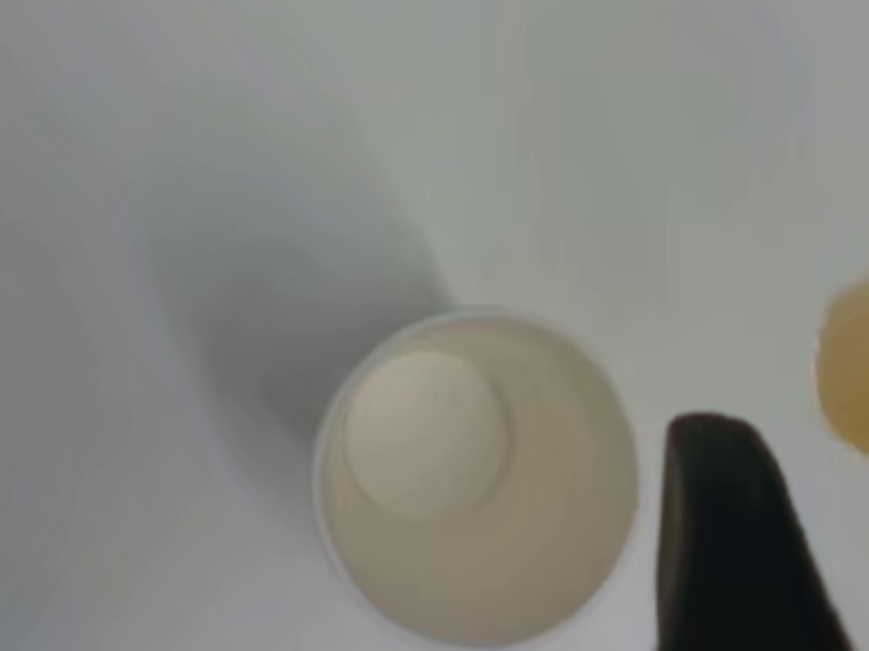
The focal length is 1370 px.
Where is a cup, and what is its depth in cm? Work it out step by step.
Position in the image: (476, 460)
Edges: (361, 363), (594, 595)
Apparent size = sqrt((594 - 361)^2 + (595 - 363)^2) = 329 px
Physical size: about 10.5 cm
Depth = focal length * physical size / apparent size = 1370 * 10.5 / 329 = 43.7 cm
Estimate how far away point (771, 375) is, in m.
0.491
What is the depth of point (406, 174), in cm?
47.3
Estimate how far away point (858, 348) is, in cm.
49.6
